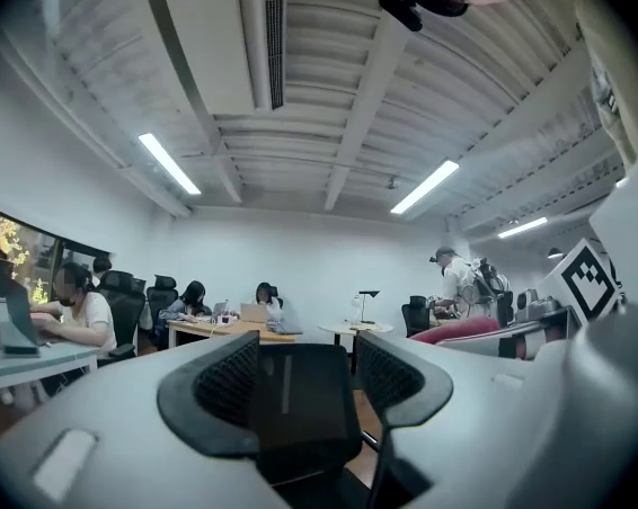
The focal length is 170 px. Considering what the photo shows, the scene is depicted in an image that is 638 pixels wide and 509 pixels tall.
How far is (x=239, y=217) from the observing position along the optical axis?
287.0cm

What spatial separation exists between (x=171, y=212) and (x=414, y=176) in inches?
167.37

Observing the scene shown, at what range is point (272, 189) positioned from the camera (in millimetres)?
2948

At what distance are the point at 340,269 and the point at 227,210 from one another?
2.369 meters

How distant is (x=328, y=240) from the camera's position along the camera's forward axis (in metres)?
2.992

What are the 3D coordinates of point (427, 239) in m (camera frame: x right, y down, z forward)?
(2.327, -0.318, 3.313)

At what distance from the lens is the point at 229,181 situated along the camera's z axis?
7.244 feet

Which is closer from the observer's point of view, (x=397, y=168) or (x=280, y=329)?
(x=280, y=329)

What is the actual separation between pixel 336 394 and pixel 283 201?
2942 mm

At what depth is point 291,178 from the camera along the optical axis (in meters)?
2.625

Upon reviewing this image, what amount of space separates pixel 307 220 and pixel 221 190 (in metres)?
1.753

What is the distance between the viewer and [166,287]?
1582 mm

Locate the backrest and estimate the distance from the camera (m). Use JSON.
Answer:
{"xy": [289, 396], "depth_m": 0.433}

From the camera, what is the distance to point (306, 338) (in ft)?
8.566

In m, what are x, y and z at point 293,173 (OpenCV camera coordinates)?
(-0.393, -1.281, 2.513)

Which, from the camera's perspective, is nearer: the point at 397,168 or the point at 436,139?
the point at 436,139

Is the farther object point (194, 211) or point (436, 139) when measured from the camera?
point (194, 211)

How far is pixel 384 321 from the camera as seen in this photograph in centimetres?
283.8
